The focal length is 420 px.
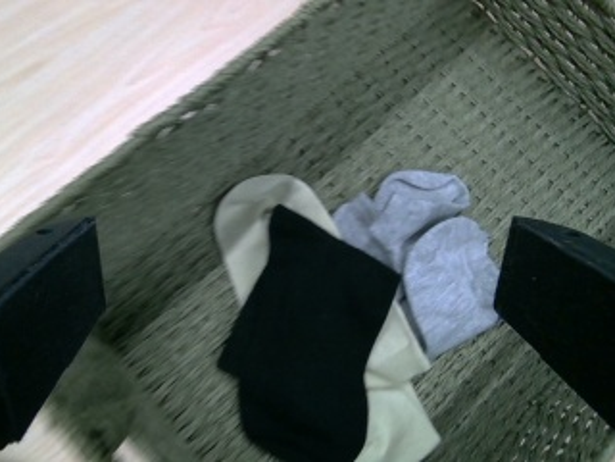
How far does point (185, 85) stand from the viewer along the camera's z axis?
305 millimetres

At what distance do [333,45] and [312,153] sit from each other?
0.258 ft

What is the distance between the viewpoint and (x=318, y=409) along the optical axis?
237mm

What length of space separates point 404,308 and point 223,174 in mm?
145

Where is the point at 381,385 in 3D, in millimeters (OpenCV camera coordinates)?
(46, 97, 266)

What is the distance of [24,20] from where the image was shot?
298 mm

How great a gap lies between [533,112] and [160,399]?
33.8 centimetres

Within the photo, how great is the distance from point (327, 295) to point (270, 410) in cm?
7.6

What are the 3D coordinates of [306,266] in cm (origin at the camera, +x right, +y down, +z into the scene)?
(-0.1, 2.2, 25.6)

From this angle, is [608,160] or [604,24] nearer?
[604,24]

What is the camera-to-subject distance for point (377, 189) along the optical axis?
303 mm

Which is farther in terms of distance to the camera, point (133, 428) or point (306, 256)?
point (306, 256)

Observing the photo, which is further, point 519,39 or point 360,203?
point 519,39

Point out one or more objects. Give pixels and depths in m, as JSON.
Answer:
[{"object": "black sock", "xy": [308, 337], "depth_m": 0.247}]

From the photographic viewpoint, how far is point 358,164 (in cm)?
30.6

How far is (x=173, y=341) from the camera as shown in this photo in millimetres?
261

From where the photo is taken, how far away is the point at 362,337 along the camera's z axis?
0.250 m

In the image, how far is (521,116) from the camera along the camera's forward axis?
33.1cm
